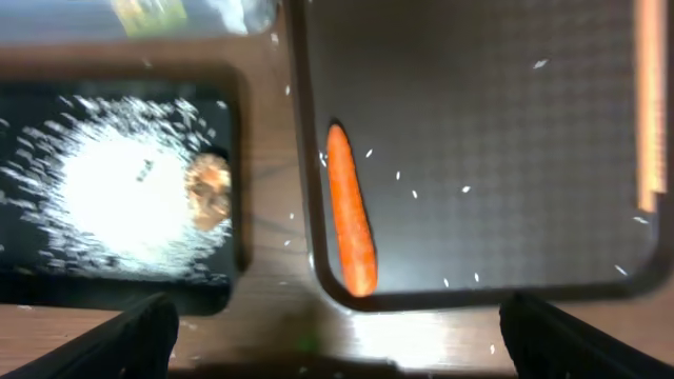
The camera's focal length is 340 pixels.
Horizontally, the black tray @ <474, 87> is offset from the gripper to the right.
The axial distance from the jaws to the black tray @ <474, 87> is 0.21 m.
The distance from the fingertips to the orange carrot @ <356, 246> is 0.20 m.
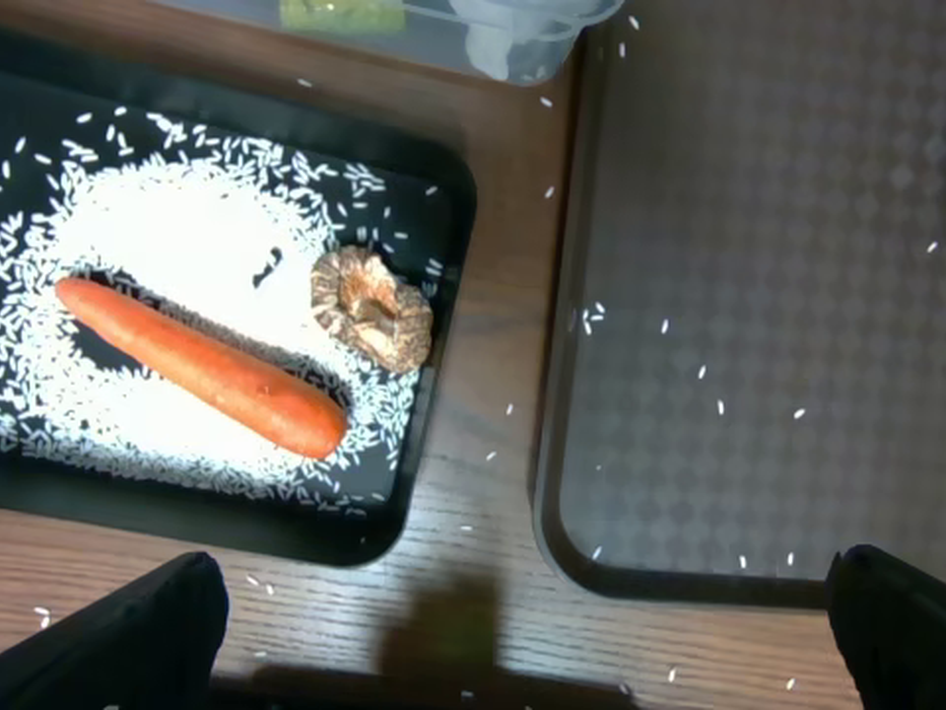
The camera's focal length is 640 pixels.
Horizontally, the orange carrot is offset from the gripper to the left.
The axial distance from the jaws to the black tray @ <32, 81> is 0.23 m.
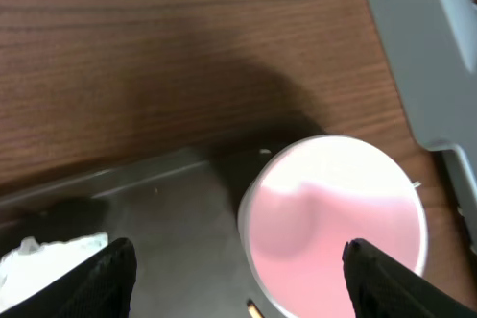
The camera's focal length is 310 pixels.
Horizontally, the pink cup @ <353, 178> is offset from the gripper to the right.
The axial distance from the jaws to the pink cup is 0.05 m.
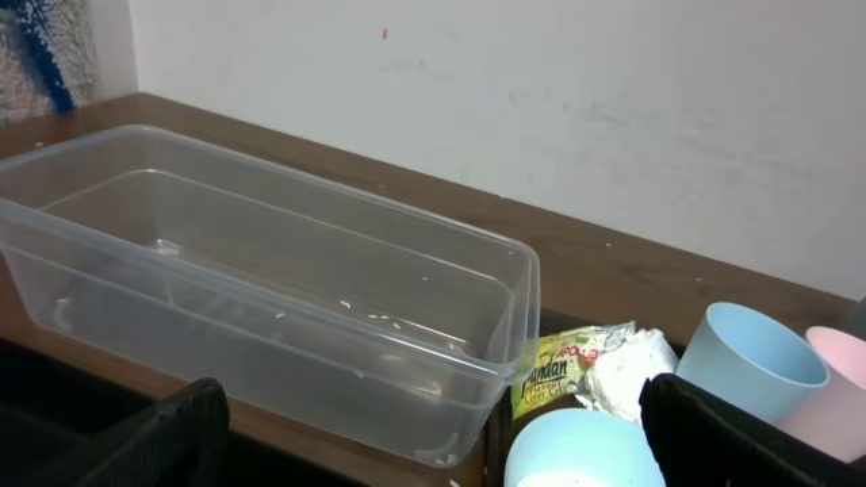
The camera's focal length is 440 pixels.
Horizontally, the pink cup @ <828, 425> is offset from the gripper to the right.
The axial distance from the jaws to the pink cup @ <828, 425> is 0.14 m.
